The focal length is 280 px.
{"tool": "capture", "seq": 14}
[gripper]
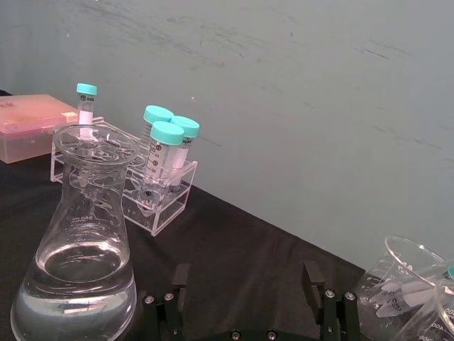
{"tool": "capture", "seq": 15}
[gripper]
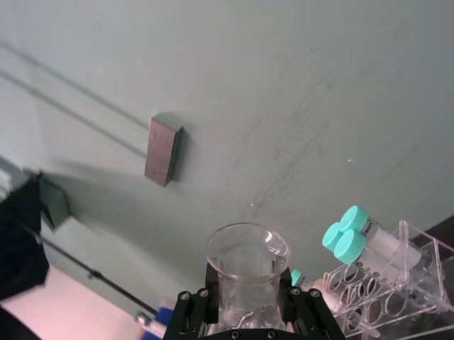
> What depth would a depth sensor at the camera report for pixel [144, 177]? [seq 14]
Around 311 millimetres
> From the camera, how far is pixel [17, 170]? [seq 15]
Around 1563 millimetres
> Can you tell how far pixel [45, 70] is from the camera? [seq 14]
Around 843 millimetres
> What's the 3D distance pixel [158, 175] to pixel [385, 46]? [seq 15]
Around 759 millimetres
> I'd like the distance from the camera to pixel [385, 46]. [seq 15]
Around 507 millimetres
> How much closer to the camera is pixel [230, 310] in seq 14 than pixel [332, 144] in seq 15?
391 millimetres
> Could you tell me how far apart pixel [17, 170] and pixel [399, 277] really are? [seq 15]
Around 1875 millimetres
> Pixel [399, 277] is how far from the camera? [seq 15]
Around 265 millimetres
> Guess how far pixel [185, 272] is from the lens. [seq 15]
Around 1452 millimetres
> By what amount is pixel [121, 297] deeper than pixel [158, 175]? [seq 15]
Around 1179 millimetres
